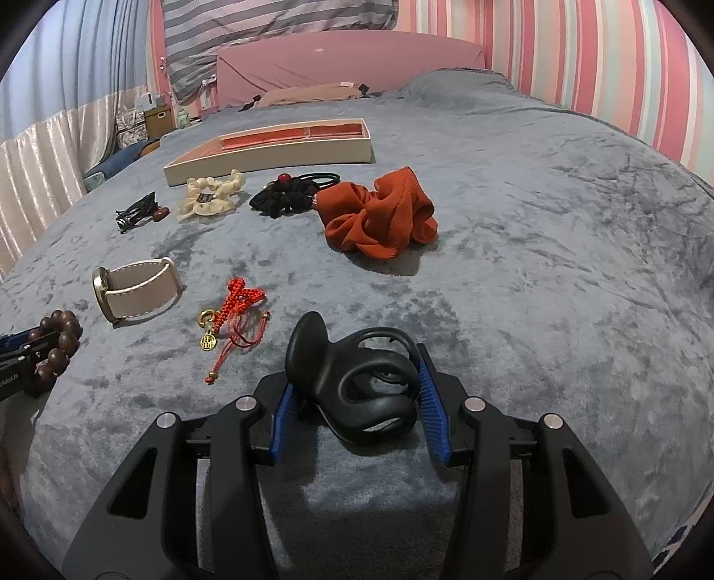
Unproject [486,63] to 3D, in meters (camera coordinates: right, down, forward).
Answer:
(0.973, -1.654, 1.390)

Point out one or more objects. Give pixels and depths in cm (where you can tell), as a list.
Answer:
- red knotted charm (237, 304): 13.6 cm
- orange scrunchie (379, 219): 16.3 cm
- black hair tie (286, 196)
- cream scrunchie (210, 196): 24.3 cm

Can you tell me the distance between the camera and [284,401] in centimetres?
7.8

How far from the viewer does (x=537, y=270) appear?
0.605ft

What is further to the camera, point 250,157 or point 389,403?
point 250,157

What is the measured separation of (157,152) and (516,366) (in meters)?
1.06

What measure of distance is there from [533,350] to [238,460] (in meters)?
0.15

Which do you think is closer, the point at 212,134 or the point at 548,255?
the point at 548,255

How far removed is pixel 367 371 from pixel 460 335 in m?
0.07

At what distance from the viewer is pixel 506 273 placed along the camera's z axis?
0.18 meters

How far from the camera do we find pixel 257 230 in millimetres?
216

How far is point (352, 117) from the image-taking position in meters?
0.74

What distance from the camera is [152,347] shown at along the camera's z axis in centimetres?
12.7

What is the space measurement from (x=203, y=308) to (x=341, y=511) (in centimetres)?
13.9

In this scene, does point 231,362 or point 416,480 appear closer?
point 416,480

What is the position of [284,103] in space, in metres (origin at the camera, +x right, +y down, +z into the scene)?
(-0.423, -1.055, 1.322)

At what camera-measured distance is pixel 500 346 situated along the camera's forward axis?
0.439ft

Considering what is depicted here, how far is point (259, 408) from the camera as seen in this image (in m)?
0.07
